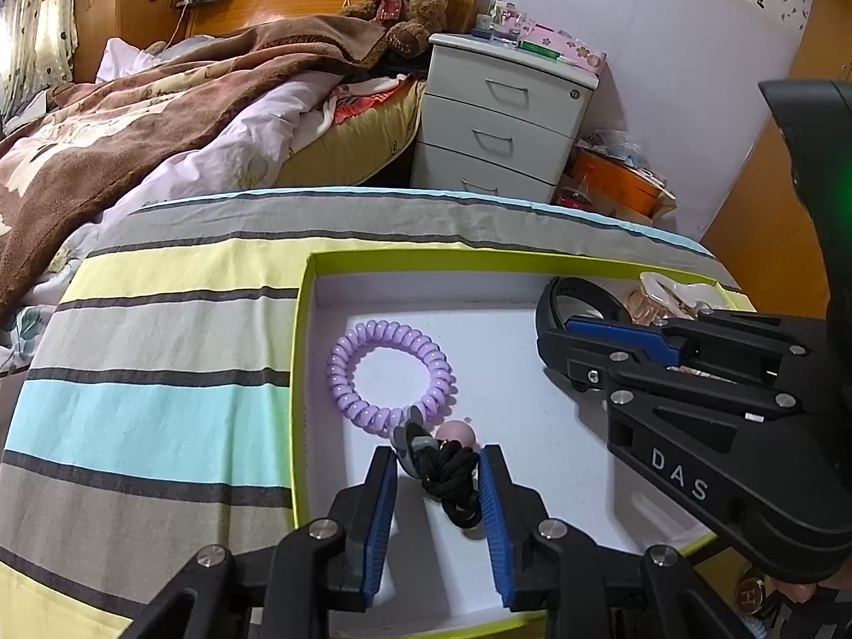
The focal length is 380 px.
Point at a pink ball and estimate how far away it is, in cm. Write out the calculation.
Pixel: (452, 429)
Opposite edges: (438, 428), (475, 437)
Size in the image = sqrt((475 - 438)**2 + (437 - 428)**2) = 38 px
Physical size ~ 1.4 cm
Depth = focal length * physical size / size in the image = 380 * 1.4 / 38 = 14.0 cm
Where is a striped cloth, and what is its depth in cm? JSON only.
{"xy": [147, 446], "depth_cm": 11.9}
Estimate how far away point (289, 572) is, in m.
0.060
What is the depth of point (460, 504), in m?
0.115
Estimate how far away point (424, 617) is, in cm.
10.5
